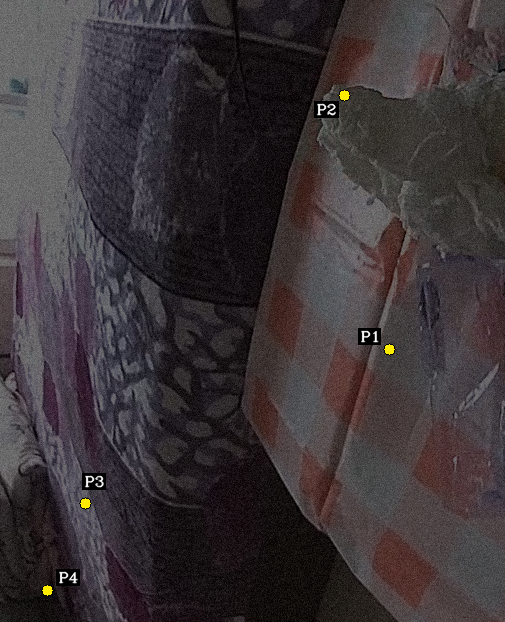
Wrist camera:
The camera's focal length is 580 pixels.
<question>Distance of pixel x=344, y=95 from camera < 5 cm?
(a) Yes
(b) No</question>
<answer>b</answer>
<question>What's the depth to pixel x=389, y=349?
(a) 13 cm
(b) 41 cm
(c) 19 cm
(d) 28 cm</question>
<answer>b</answer>
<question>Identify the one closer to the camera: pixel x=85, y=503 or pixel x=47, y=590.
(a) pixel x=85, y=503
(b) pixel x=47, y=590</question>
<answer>a</answer>
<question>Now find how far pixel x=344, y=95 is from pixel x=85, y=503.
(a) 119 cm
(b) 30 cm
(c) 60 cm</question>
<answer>a</answer>
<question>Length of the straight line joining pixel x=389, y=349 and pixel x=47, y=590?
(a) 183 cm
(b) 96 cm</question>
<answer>a</answer>
